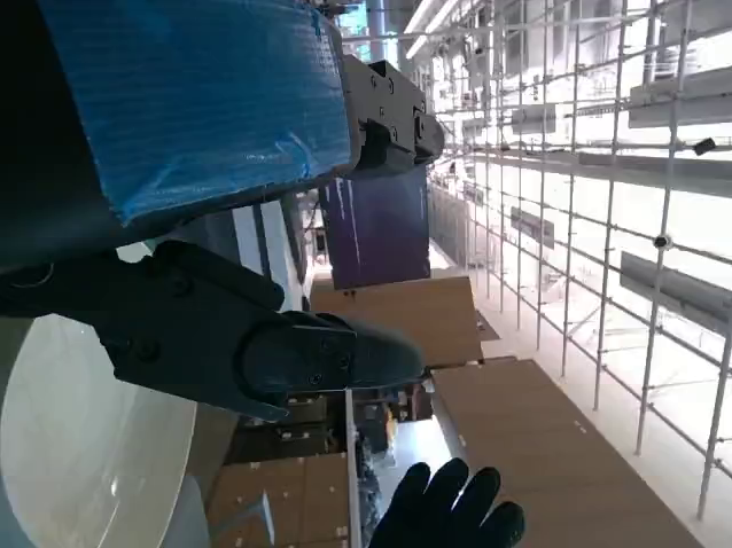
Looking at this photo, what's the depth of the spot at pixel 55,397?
Close to 321 millimeters.
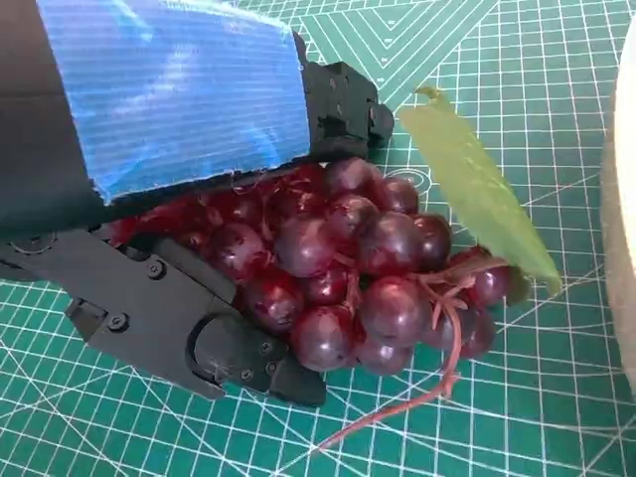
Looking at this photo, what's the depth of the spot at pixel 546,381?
Close to 116 millimeters.
